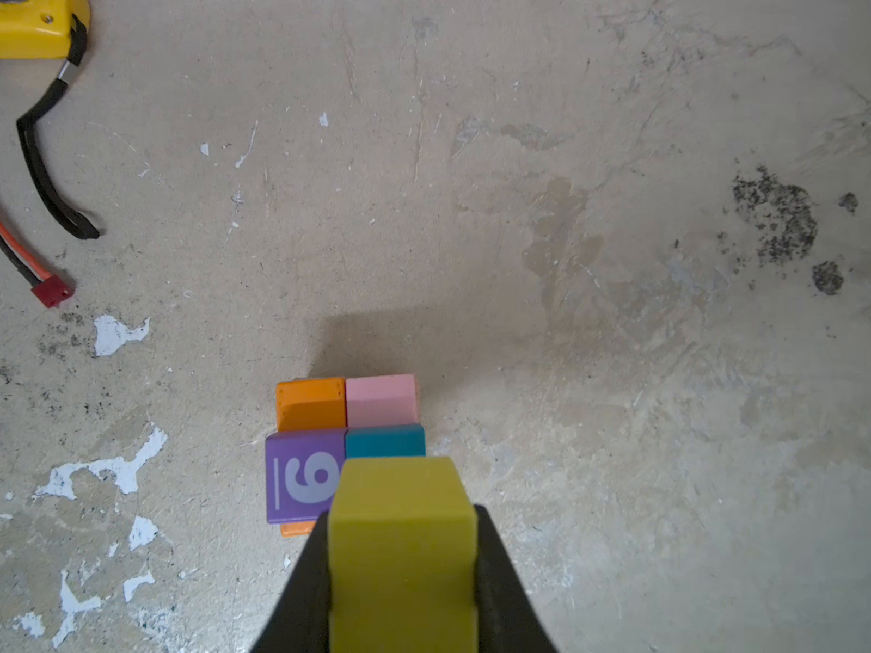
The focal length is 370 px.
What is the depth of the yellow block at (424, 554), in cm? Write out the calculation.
Physical size: about 2.8 cm
Edge pixels: (328, 555), (476, 554)
Apparent size = sqrt((476 - 328)^2 + (555 - 554)^2) = 148 px
Depth = focal length * physical size / apparent size = 370 * 2.8 / 148 = 7.0 cm
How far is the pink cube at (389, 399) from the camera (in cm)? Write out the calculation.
Physical size: about 3.0 cm
Edge pixels: (346, 403), (418, 398)
Apparent size = sqrt((418 - 346)^2 + (403 - 398)^2) = 72 px
Depth = focal length * physical size / apparent size = 370 * 3.0 / 72 = 15.4 cm
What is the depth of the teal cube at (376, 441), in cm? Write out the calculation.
Physical size: about 2.9 cm
Edge pixels: (345, 442), (425, 440)
Apparent size = sqrt((425 - 345)^2 + (442 - 440)^2) = 80 px
Depth = focal length * physical size / apparent size = 370 * 2.9 / 80 = 13.4 cm
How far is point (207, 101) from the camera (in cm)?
22.1
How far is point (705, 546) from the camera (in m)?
0.19
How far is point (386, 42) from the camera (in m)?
0.23
